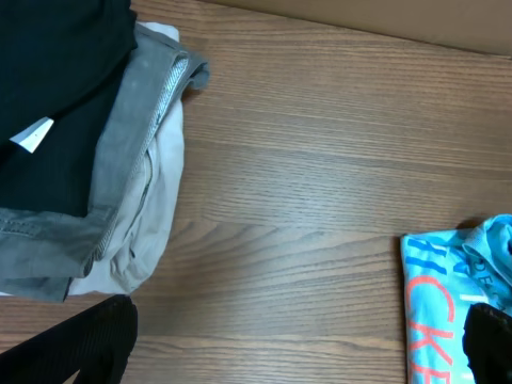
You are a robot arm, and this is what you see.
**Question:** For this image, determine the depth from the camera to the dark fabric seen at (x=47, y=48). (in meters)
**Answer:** 0.232 m

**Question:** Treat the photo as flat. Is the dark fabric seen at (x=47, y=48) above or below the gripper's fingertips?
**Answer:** above

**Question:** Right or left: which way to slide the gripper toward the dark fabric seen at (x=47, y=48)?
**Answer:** left

